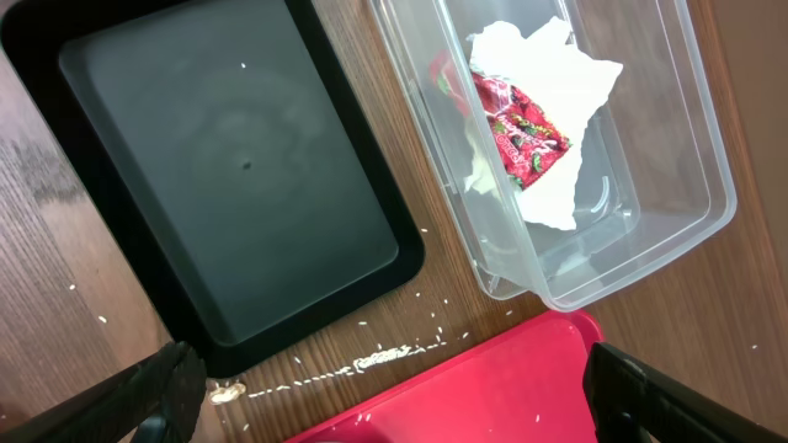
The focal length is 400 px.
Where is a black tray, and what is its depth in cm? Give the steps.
Location: (266, 233)
Edges: (96, 206), (342, 71)
Size in pixels = √((342 − 96)² + (206 − 71)²) = 281 px
Real size ≈ 20.5 cm
Depth = focal length × real size ÷ size in pixels = 400 × 20.5 ÷ 281 = 29.2 cm
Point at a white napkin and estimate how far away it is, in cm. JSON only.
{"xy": [539, 63], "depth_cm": 33.3}
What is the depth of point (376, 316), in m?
0.343
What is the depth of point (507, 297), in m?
0.371
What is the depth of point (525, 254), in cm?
26.0
